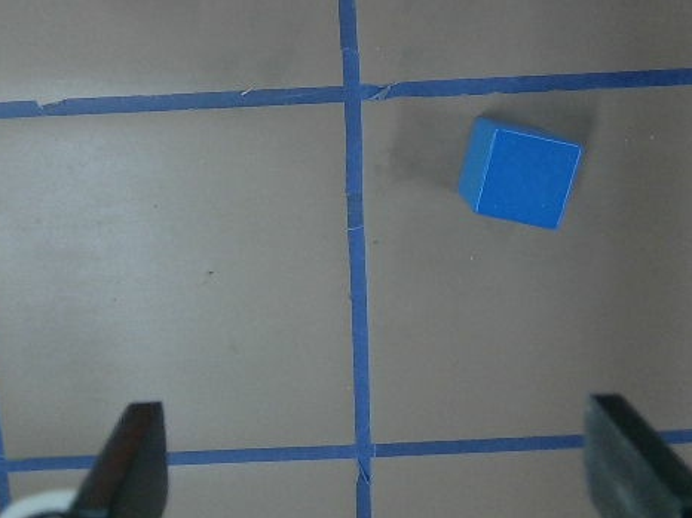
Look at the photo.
narrower than 14 centimeters, the blue block near (x=519, y=171)?
A) Yes
B) No
Answer:
A) Yes
Give me the depth of the blue block near (x=519, y=171).
A) 37.4 centimeters
B) 61.0 centimeters
C) 22.9 centimeters
Answer:
A) 37.4 centimeters
